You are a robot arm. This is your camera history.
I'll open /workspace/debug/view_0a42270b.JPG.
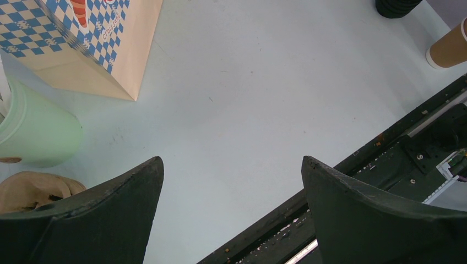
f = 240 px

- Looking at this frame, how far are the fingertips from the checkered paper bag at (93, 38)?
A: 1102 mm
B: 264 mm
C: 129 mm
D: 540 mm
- B
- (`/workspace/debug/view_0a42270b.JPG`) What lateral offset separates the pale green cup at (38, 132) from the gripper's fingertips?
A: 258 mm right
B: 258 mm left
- B
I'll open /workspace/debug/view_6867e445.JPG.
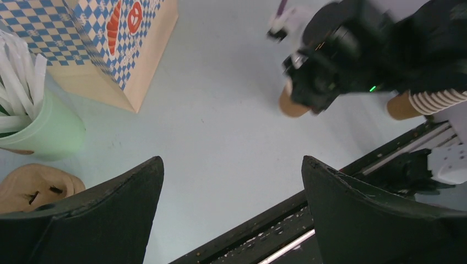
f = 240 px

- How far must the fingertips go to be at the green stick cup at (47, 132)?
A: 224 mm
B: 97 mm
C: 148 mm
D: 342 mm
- D
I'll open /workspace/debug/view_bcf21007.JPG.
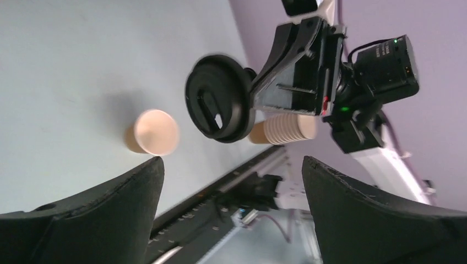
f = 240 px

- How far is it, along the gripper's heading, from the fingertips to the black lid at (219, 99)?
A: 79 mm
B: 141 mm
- A
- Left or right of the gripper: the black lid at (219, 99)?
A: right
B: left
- B
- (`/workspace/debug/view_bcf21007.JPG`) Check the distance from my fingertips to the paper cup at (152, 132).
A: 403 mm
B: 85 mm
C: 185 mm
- A
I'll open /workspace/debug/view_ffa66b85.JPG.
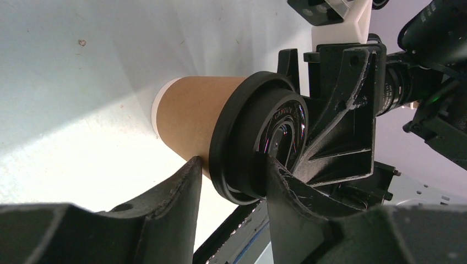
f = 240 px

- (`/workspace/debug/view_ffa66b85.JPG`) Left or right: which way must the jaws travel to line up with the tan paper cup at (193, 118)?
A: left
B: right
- A
